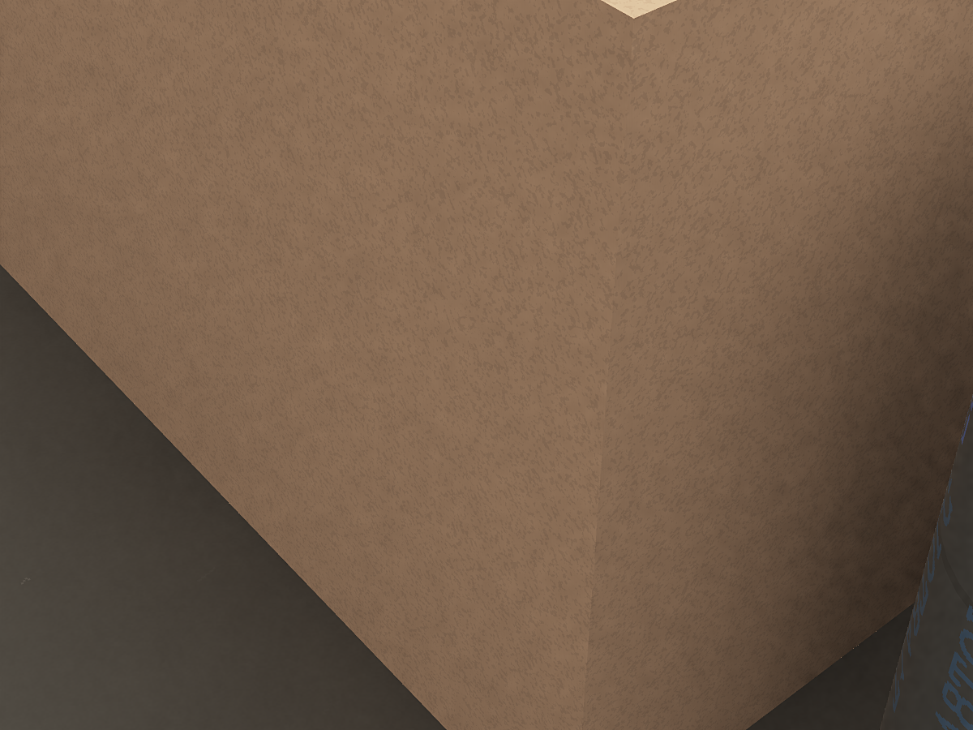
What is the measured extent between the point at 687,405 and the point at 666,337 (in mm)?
17

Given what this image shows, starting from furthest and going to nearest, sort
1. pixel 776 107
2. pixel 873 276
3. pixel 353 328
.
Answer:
1. pixel 353 328
2. pixel 873 276
3. pixel 776 107

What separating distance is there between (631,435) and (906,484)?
0.314 ft

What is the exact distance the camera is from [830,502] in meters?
0.278

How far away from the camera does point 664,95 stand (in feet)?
0.610

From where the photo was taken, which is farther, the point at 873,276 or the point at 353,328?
the point at 353,328

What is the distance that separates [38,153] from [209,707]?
0.429 ft

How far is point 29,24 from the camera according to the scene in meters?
0.325

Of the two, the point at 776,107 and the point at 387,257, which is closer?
the point at 776,107

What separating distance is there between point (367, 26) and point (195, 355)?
12.7cm

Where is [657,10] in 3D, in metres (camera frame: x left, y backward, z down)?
(-0.019, -0.177, -0.039)

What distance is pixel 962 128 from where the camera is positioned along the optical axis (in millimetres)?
238

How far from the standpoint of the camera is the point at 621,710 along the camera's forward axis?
0.267 meters

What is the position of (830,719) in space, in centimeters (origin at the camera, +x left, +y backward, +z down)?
(-6.7, -31.1, 6.9)

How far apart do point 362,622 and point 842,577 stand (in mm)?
95

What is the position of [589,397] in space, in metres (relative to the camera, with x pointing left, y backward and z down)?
(-0.014, -0.216, 0.004)

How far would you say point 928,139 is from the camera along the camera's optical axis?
0.764ft

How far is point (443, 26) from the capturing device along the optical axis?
20.5 centimetres

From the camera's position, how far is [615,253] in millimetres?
197

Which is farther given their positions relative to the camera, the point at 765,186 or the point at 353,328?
the point at 353,328

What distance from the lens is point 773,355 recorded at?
237mm

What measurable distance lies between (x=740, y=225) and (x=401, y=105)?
0.050m

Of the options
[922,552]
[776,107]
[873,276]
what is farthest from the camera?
[922,552]
